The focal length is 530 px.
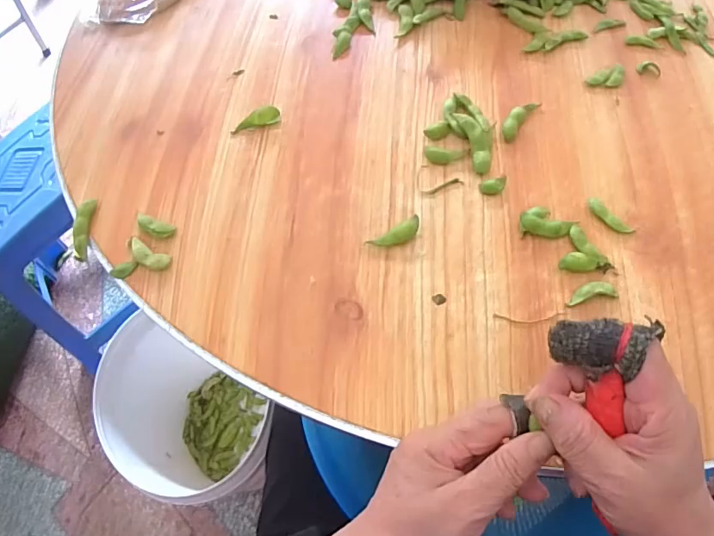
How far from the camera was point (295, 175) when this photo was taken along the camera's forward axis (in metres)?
0.399

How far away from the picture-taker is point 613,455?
0.207 m

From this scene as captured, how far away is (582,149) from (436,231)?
0.476 ft

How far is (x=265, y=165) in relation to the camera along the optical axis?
406 millimetres

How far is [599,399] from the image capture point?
8.95 inches

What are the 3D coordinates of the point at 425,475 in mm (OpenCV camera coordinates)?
(31, 99, 237)

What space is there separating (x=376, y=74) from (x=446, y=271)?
19.4cm

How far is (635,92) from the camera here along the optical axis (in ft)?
1.390

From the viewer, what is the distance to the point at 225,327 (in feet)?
1.158

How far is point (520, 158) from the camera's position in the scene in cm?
39.3

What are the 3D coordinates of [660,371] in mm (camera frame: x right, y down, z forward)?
(133, 42, 201)

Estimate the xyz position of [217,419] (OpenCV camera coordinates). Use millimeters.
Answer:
(-301, 301, 1051)

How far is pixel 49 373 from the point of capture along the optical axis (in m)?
1.148

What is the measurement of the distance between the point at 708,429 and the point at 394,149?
311mm

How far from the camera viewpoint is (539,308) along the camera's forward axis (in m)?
0.340
